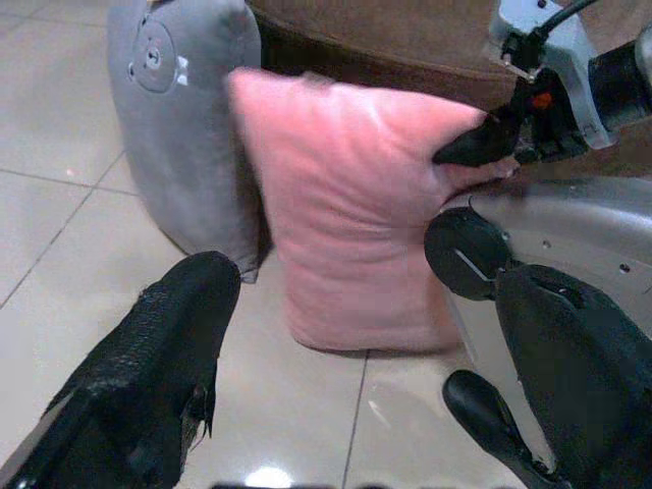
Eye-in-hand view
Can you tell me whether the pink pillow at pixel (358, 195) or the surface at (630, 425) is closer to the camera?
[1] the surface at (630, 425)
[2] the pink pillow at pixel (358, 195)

[1] the surface at (630, 425)

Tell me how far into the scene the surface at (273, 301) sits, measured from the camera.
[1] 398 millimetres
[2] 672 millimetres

[2] 672 millimetres

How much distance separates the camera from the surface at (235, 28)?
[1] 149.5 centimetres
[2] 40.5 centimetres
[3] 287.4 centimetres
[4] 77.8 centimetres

[2] 40.5 centimetres

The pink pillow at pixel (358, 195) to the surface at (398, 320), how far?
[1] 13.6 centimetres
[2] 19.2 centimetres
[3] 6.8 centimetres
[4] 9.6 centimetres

[2] 19.2 centimetres

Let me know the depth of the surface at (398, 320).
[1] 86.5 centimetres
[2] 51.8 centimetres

[2] 51.8 centimetres

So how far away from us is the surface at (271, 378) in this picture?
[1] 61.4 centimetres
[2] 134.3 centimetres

[1] 61.4 centimetres

